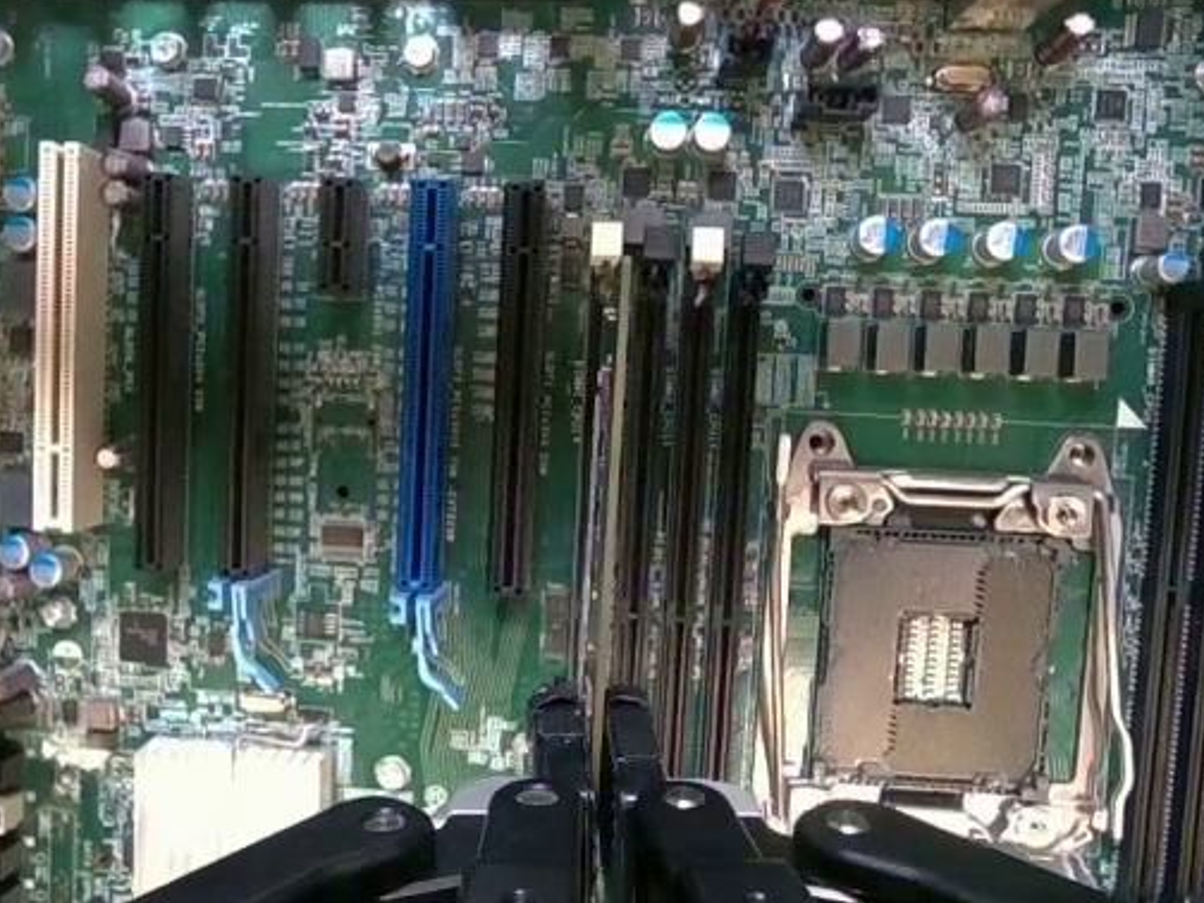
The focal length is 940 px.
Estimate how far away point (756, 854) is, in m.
0.097
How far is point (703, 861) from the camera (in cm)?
9.5
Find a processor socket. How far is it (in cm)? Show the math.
Position in the image: (937, 650)
Edge pixels: (766, 630), (1119, 646)
Apparent size = sqrt((1119 - 766)^2 + (646 - 630)^2) = 353 px
Physical size: about 7.5 cm
Distance = focal length * physical size / apparent size = 940 * 7.5 / 353 = 20.0 cm
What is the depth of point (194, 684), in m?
0.224
